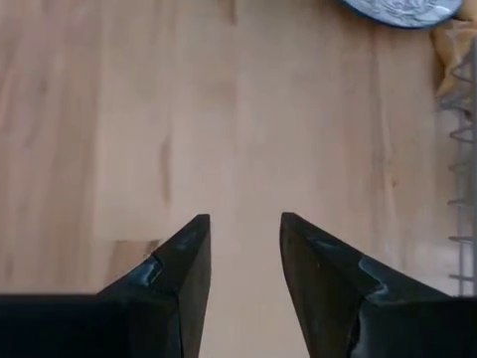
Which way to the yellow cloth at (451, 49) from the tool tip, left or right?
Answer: right
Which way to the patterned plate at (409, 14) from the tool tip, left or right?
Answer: right
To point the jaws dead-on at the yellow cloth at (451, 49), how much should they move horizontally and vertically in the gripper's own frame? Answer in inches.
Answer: right: 7.8 in, up: 2.5 in
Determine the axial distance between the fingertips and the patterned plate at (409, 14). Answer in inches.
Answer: 8.2 in
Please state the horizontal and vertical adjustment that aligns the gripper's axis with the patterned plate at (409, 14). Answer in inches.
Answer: right: 6.2 in, up: 3.6 in
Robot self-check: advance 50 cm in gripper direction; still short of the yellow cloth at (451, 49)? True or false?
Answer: false
